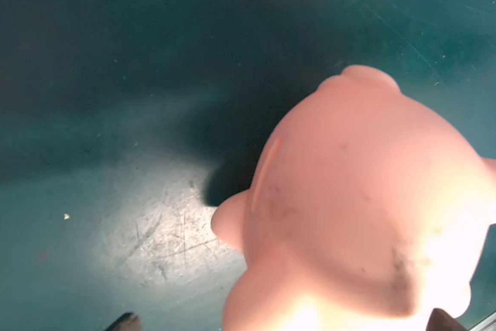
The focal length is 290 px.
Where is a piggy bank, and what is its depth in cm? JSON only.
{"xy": [370, 205], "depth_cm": 9.2}
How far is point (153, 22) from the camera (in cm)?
12.9
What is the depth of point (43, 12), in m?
0.113
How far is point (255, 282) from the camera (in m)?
0.102
